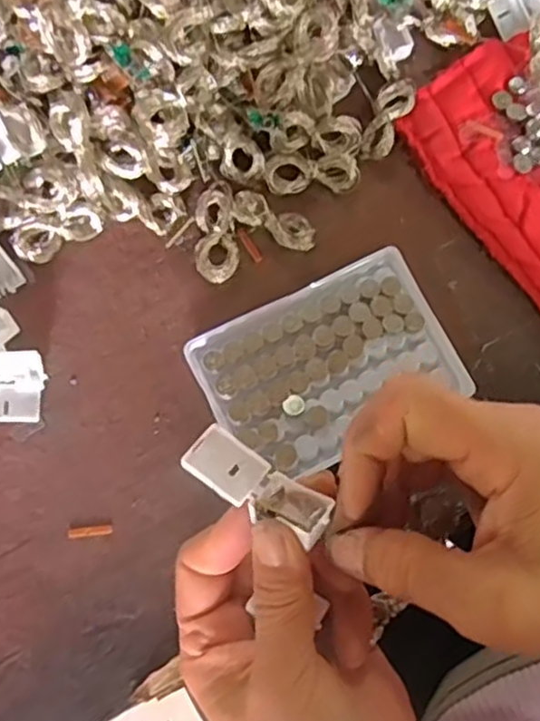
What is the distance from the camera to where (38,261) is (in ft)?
1.316

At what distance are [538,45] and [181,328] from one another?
0.840 feet

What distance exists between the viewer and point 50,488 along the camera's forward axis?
372 mm

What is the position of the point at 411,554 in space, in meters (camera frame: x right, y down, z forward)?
(0.046, 0.063, 0.219)

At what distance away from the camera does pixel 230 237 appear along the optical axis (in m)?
0.392

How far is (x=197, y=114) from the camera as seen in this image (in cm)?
37.5

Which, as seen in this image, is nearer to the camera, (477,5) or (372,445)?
(372,445)

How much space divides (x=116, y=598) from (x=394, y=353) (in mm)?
194

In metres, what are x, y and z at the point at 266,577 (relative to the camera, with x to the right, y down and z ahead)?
(-0.001, 0.075, 0.239)

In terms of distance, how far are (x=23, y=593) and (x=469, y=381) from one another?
0.838 feet

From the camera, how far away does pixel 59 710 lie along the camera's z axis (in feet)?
1.134

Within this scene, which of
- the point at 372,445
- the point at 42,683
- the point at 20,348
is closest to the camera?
the point at 372,445

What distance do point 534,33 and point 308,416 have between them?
25.1 cm

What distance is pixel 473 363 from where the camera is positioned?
37.0cm

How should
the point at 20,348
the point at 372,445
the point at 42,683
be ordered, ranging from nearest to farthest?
the point at 372,445, the point at 42,683, the point at 20,348

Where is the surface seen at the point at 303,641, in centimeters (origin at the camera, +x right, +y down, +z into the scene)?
(1.1, 9.6, 23.3)

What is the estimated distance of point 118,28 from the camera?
351mm

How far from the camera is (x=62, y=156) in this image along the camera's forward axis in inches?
15.03

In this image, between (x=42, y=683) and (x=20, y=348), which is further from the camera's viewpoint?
(x=20, y=348)

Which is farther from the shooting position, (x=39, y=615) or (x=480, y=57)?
(x=480, y=57)

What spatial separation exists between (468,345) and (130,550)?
210 millimetres

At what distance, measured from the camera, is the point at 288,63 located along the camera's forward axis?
1.225 feet

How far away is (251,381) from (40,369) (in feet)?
0.368
